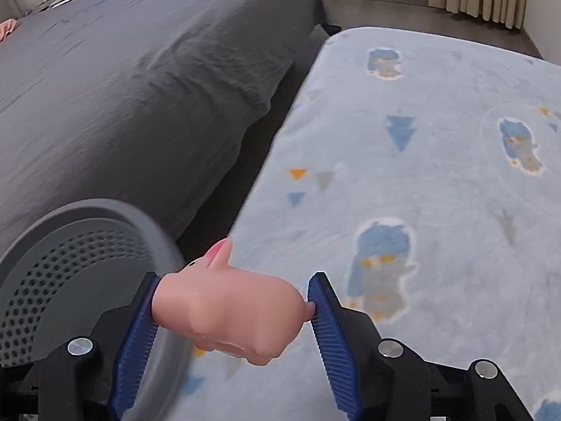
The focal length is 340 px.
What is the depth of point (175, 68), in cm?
53.5
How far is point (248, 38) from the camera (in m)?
0.677
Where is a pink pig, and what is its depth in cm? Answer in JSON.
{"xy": [233, 308], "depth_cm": 9.9}
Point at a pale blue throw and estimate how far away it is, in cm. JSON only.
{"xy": [480, 214], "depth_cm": 23.9}
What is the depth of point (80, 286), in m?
0.402
